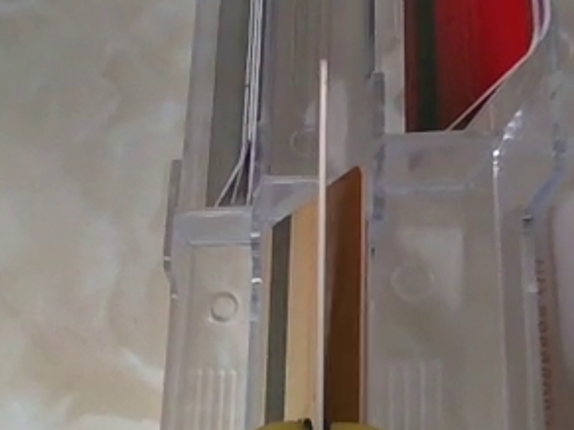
**Question:** From the camera, how far is point column 36, row 131? Answer in inches.
**Answer:** 8.8 in.

**Question:** What's the distance from my viewpoint to point column 62, row 363? Answer in inches.
**Answer:** 8.0 in.

**Question:** what is distance of point column 166, row 137 to the camera
Answer in inches.
**Answer:** 8.5 in.

**Question:** Estimate the camera's range to point column 164, row 73. Answer in inches.
**Answer:** 8.7 in.

